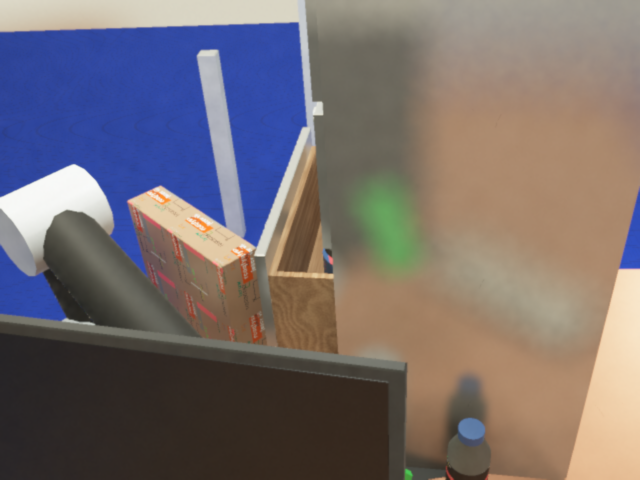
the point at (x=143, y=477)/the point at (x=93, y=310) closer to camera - the point at (x=143, y=477)
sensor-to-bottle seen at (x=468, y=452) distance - 76.4 cm
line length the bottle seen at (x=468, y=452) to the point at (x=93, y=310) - 45.1 cm
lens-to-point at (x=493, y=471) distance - 85.7 cm
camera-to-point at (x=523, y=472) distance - 85.0 cm
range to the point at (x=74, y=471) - 48.5 cm
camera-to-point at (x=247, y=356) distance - 37.1 cm
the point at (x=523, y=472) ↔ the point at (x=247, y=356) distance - 61.0 cm
